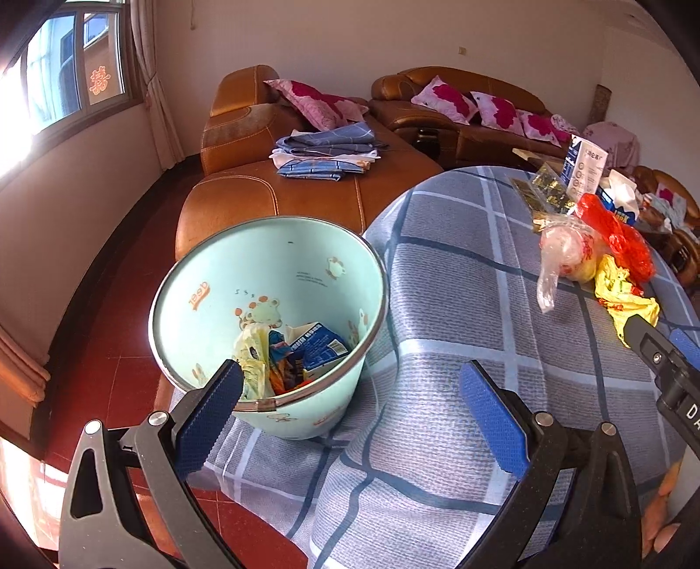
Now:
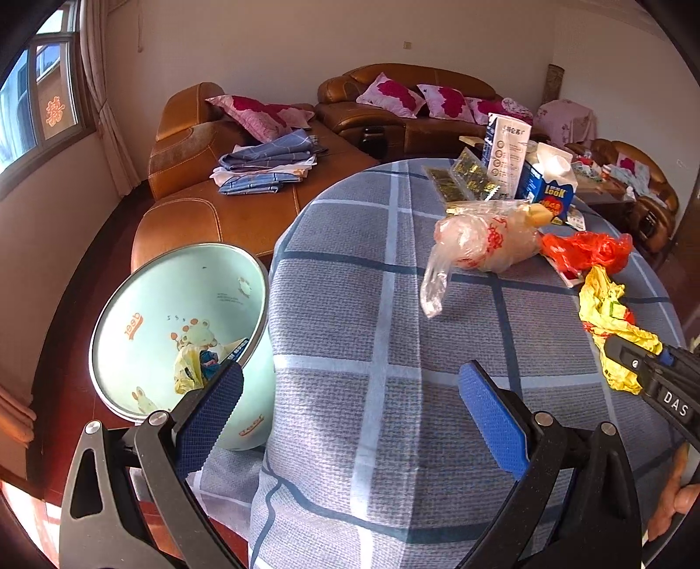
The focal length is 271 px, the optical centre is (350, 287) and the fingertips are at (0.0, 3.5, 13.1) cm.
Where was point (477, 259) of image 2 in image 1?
[573, 267]
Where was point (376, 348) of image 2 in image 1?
[505, 338]
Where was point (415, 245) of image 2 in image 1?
[515, 248]
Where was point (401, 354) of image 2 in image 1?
[524, 346]
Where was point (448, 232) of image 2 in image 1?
[553, 238]
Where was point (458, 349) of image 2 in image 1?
[560, 346]
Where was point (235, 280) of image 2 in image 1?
[324, 260]
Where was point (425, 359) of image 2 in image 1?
[541, 352]
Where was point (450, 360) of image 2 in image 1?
[557, 355]
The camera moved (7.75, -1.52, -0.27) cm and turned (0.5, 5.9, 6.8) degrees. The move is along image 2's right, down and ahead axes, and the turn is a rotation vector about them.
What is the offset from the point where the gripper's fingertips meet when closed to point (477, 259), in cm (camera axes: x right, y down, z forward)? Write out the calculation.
Match in image 1: (573, 267)
Lens distortion: too large to triangulate
Depth: about 21.8 cm
Right of the camera: about 11.1 cm
Down from the camera: about -2.5 cm
From the fingertips = (right, down, depth) - fingertips = (11.1, -2.5, 21.8) - (0.0, 3.5, 13.1) = (11.1, -6.0, 8.7) cm
Would the fingertips close on that exact spot? no
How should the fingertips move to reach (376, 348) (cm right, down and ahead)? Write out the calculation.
Match in image 1: (505, 338)
Lens distortion: too large to triangulate
Depth: about 17.8 cm
Right of the camera = (x - centre x) * depth / focal length = (376 - 350) * 17.8 / 271 = 1.7 cm
Down from the camera = (y - centre y) * depth / focal length = (348 - 287) * 17.8 / 271 = 4.0 cm
From the fingertips = (right, down, depth) - fingertips = (1.7, 4.0, 17.8) - (0.0, 3.5, 13.1) = (1.7, 0.5, 4.7) cm
Would the fingertips close on that exact spot? no
